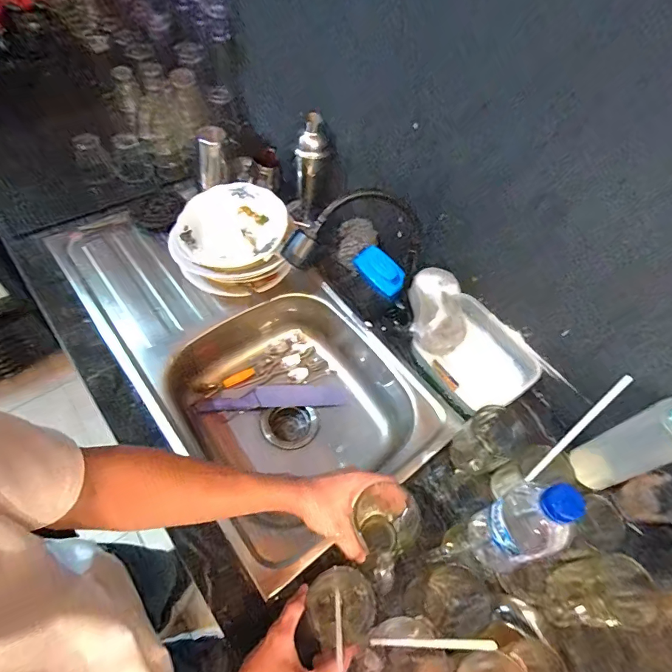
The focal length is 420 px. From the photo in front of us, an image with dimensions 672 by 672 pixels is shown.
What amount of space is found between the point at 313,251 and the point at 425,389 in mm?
365

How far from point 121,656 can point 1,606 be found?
15.0 centimetres

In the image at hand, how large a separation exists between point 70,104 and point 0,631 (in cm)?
125.3

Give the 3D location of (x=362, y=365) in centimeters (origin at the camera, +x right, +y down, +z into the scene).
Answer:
(5.6, 6.3, 89.3)

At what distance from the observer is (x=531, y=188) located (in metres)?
0.59

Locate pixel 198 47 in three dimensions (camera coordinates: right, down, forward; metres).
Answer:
(-0.311, -0.655, 0.952)

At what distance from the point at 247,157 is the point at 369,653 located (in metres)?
0.99

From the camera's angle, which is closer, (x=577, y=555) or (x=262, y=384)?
(x=577, y=555)

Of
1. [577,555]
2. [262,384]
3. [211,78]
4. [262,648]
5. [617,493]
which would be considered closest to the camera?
[262,648]

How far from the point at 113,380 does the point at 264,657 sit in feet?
1.48

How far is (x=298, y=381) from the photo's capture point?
33.26 inches

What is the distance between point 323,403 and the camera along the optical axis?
2.727ft

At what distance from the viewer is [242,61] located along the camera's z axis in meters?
0.99

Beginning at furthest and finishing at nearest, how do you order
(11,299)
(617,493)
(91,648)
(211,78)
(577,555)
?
(11,299), (211,78), (617,493), (577,555), (91,648)

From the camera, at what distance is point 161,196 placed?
874 mm

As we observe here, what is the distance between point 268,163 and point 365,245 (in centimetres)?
27.8

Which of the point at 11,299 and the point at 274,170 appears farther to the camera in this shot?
the point at 11,299

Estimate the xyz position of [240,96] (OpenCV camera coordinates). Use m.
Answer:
(-0.235, -0.593, 1.038)

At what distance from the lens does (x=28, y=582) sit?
27.3cm

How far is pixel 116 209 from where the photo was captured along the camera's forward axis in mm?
883

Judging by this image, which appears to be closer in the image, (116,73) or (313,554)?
(313,554)

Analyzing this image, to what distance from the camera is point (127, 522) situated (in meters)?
0.40

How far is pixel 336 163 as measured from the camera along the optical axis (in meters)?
0.85
